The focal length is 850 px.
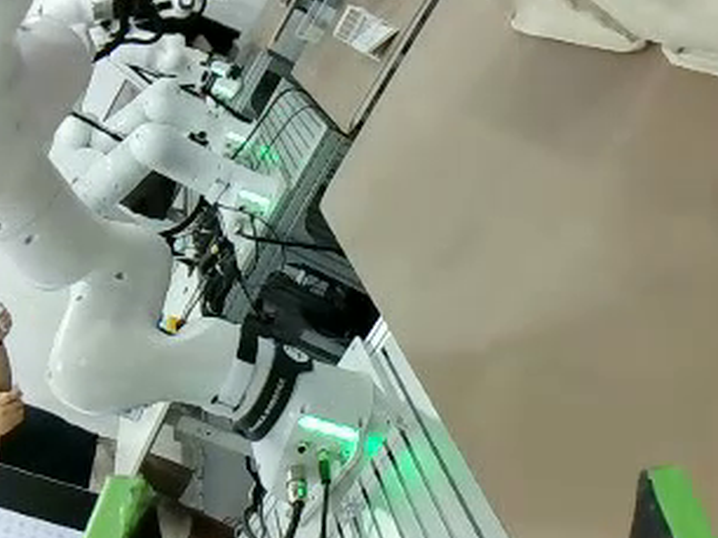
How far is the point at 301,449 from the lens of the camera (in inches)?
41.04

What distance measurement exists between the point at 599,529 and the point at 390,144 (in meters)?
0.667

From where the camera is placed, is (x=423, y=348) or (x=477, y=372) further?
(x=423, y=348)

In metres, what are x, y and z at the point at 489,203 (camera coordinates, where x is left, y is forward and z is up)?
(-0.112, 0.727, 0.057)

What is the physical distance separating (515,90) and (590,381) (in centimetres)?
36.9

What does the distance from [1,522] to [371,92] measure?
125.9 cm

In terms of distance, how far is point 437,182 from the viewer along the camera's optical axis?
0.851m

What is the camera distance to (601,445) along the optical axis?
470mm

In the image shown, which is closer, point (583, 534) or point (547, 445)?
point (583, 534)

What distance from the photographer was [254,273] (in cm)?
216.3

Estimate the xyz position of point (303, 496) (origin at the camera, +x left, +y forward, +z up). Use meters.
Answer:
(0.070, 1.026, -0.281)

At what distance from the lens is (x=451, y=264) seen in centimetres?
74.1

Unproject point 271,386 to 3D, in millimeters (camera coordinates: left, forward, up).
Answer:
(108, 1032, -143)

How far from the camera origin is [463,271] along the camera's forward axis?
71.7 cm

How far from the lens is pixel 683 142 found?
52.1 centimetres

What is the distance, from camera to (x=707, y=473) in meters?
0.389

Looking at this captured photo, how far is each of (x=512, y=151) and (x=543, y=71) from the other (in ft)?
0.282

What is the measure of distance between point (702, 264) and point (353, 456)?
0.659 meters

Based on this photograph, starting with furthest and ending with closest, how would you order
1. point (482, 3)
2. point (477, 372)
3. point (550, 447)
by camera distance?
1. point (482, 3)
2. point (477, 372)
3. point (550, 447)

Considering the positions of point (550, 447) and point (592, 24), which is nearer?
point (550, 447)

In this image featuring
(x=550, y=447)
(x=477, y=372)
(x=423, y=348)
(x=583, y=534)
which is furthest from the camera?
(x=423, y=348)

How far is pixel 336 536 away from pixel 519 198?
1.740 ft

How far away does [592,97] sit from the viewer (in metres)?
0.656
